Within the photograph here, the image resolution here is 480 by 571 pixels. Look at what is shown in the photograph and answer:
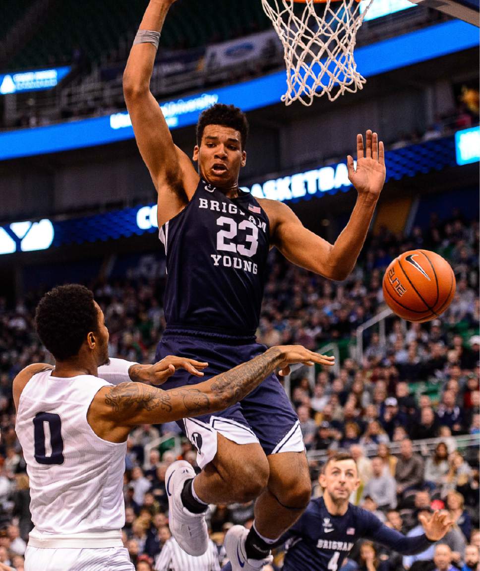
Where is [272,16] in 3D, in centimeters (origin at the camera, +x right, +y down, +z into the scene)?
(23, -193, 600)

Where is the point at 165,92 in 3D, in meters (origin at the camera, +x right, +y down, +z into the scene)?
(-2.22, -5.78, 25.05)

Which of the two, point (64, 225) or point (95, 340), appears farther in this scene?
point (64, 225)

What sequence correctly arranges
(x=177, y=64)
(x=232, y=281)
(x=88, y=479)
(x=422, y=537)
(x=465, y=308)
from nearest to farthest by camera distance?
(x=88, y=479) → (x=232, y=281) → (x=422, y=537) → (x=465, y=308) → (x=177, y=64)

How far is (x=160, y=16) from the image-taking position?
15.5 ft

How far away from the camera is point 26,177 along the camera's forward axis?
29500mm

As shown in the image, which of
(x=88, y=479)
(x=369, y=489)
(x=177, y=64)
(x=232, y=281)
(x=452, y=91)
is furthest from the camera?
(x=177, y=64)

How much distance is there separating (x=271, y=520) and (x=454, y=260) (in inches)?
523

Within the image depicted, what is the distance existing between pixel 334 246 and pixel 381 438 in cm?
725

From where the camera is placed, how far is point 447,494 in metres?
9.22

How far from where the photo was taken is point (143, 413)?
12.0 feet

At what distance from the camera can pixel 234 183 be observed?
498 centimetres

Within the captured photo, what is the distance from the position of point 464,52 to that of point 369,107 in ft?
13.7

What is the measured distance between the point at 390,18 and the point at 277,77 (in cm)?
327

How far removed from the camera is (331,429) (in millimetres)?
12133

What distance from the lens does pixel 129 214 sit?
79.5ft

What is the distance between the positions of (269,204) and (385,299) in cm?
96

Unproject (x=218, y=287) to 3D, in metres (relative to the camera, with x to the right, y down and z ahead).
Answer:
(-0.12, 0.01, 4.65)

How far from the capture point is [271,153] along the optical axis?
2631cm

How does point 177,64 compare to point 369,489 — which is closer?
point 369,489

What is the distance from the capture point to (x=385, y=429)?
1188 cm

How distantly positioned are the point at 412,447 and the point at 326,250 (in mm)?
6687

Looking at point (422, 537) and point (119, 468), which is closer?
point (119, 468)
